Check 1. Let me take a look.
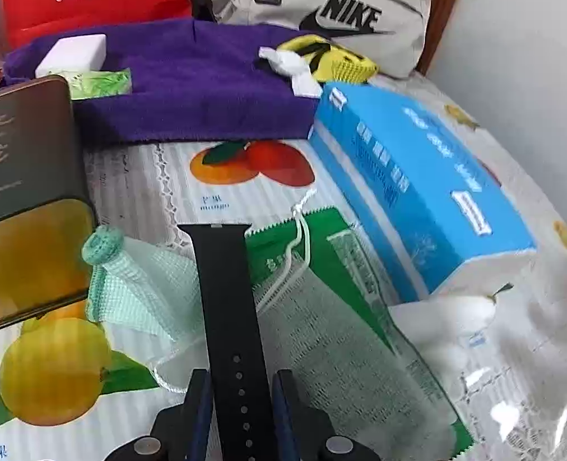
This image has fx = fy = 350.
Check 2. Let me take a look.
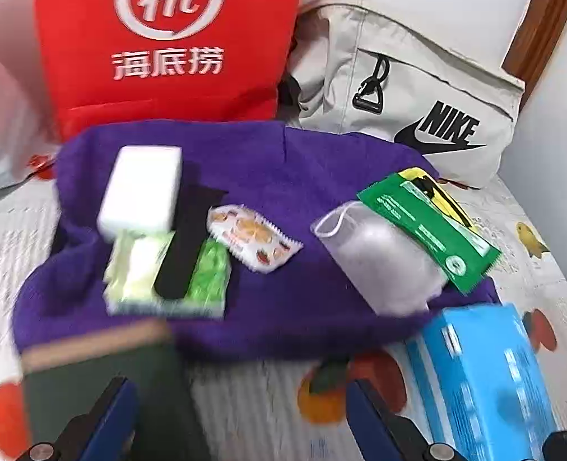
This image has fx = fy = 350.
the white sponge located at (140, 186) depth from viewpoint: 23.3 cm.
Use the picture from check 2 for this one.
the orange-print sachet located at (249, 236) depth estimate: 24.4 cm.
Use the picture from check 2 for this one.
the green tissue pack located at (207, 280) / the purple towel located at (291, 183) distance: 14.3 cm.
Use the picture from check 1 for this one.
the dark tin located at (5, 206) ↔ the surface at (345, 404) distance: 13.9 cm.
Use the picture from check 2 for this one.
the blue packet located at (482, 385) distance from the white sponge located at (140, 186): 26.6 cm.
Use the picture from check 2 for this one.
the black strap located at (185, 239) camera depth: 22.3 cm.
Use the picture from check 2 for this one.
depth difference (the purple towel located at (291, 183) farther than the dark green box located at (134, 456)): 21.4 cm.
